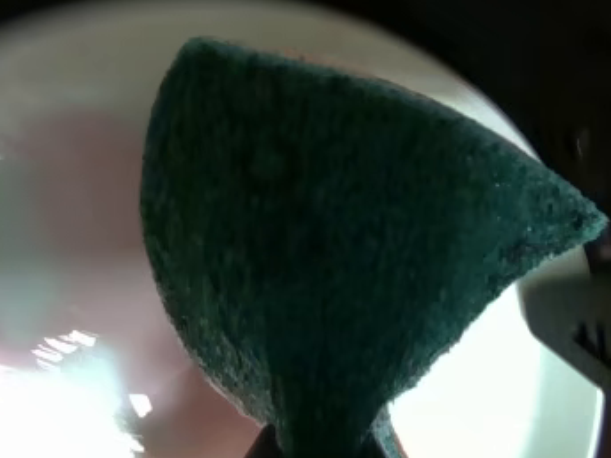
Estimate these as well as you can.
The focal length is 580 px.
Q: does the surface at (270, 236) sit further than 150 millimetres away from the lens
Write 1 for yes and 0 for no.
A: 0
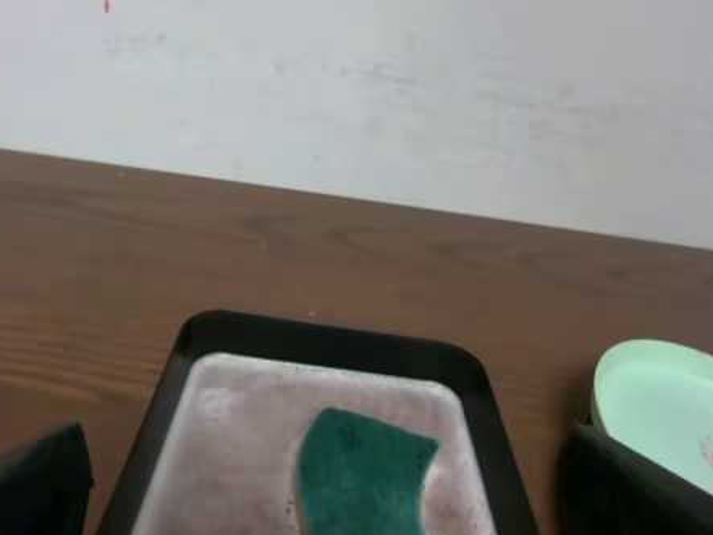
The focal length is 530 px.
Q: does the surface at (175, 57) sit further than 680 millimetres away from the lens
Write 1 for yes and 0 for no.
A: 0
